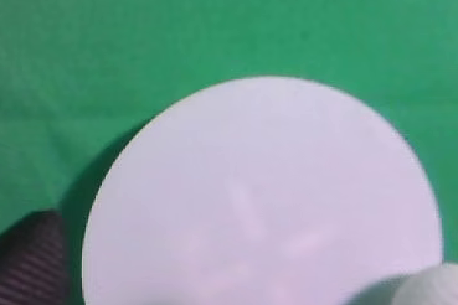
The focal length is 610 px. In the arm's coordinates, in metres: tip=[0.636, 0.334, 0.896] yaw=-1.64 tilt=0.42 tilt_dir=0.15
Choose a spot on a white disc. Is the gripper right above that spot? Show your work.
White disc: at (258, 217)
Spot straight below the gripper: (291, 204)
Offset right in the image ~ -0.011 m
Offset up in the image ~ -0.005 m
Image right, in the arm's axes = (cos(yaw), sin(yaw)) = (cos(-1.64), sin(-1.64)) = (-0.069, -0.998)
Image up, in the arm's axes = (-sin(yaw), cos(yaw)) = (0.998, -0.069)
Move = offset right * image right + offset up * image up = -0.011 * (-0.069, -0.998) + (-0.005) * (0.998, -0.069) = (-0.004, 0.011) m
New position = tip + move = (0.636, 0.334) + (-0.004, 0.011) = (0.632, 0.345) m
Distance to move = sqrt((-0.004)**2 + 0.011**2) = 0.012 m
Lined up (within 0.02 m)? 0.012 < 0.02, so yes
